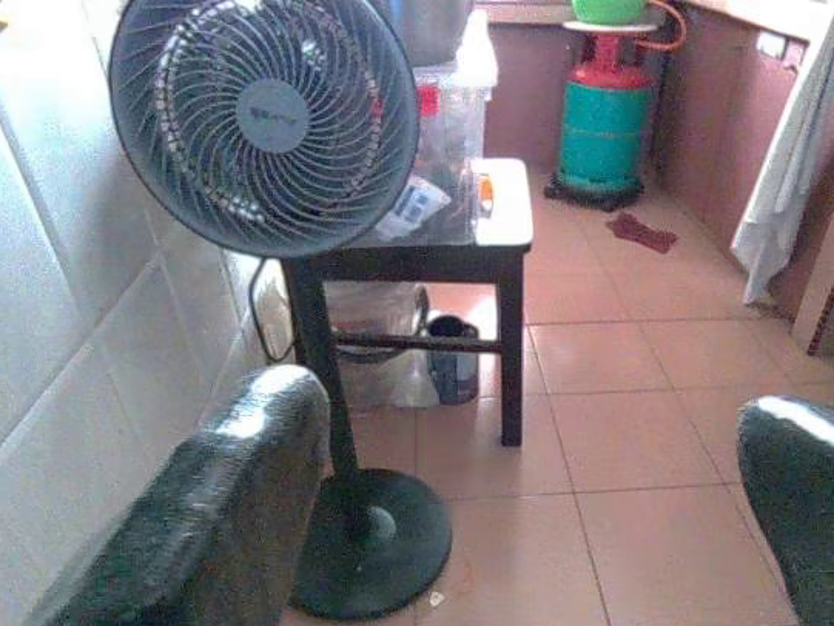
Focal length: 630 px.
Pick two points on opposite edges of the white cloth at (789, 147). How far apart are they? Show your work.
True span: about 9.5 cm
Edge pixels: (772, 141), (816, 156)
Apparent span = sqrt((816 - 772)^2 + (156 - 141)^2) = 46 px
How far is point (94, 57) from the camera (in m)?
0.610
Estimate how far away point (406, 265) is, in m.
0.921
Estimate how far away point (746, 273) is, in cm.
171.4
